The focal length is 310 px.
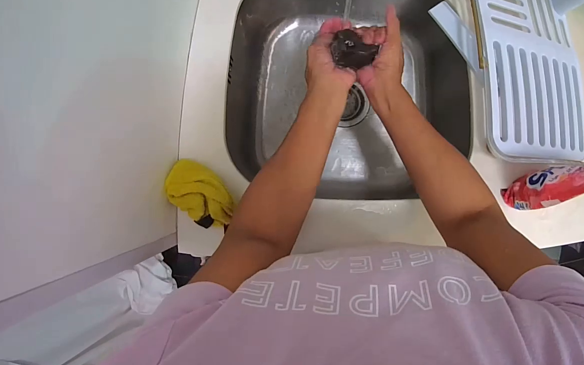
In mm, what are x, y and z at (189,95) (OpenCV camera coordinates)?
(-156, -128, 433)

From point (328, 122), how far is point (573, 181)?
1.063 ft

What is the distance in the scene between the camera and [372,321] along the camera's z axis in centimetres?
18.2

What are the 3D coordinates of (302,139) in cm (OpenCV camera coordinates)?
(1.2, -5.1, 36.7)

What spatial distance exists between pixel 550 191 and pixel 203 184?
46.0cm

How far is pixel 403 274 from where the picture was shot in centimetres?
21.8

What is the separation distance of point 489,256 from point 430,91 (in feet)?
1.441

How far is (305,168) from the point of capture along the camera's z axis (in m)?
0.367

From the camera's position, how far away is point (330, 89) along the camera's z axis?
1.240 feet

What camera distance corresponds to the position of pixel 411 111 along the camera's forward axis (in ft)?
1.207

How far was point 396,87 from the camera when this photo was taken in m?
0.378

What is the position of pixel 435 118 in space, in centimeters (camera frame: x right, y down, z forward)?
(29.1, -12.9, 56.8)

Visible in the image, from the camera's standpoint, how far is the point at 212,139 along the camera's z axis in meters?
0.430

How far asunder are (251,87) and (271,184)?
319 millimetres

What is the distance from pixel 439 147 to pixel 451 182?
0.044 meters

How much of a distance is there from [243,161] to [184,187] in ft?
0.757

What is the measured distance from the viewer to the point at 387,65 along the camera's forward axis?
37.6 cm

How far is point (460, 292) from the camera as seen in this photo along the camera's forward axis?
181 millimetres
